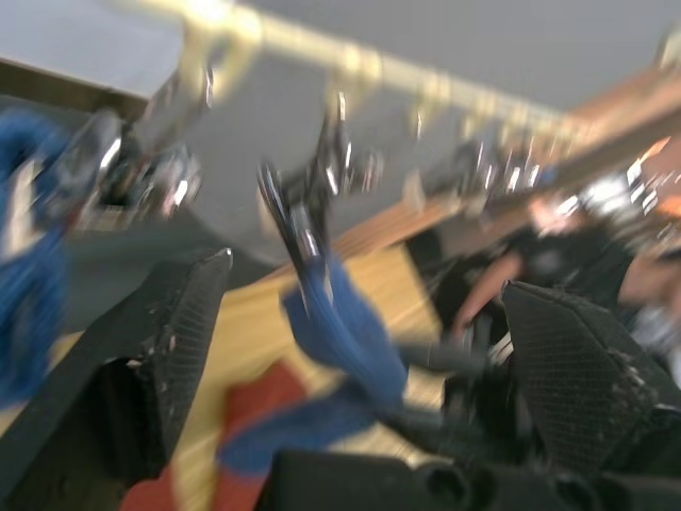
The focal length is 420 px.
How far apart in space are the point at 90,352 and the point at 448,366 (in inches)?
6.24

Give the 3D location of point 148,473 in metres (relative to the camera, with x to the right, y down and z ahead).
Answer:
(-0.034, 0.038, 0.072)

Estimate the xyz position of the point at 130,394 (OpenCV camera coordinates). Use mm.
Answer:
(-32, 21, 63)

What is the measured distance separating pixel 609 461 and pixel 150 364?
7.4cm

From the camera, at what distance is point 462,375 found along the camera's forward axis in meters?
0.192

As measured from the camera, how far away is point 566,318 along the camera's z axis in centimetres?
8.4

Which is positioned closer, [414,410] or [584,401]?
[584,401]

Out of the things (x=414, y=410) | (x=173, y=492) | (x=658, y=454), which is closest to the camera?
(x=658, y=454)

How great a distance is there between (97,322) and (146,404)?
0.052ft

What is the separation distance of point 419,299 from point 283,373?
0.308 m

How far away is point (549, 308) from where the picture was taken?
0.295 feet

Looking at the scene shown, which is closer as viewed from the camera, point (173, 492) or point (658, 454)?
point (658, 454)

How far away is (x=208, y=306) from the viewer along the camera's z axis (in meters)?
0.089

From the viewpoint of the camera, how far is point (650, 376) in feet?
0.218

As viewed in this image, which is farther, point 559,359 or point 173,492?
point 173,492

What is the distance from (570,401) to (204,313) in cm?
7.4

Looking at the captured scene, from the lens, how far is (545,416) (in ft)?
0.284

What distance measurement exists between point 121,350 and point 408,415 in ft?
0.442

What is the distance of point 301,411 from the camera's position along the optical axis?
0.167m

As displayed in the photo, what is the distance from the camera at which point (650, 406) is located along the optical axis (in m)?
0.063

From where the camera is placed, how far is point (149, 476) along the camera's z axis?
0.073 m

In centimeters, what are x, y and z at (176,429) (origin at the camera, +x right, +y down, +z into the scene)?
(-2.9, 3.1, 7.3)

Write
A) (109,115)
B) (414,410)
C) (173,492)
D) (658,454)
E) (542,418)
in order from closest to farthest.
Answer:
(658,454), (542,418), (109,115), (414,410), (173,492)
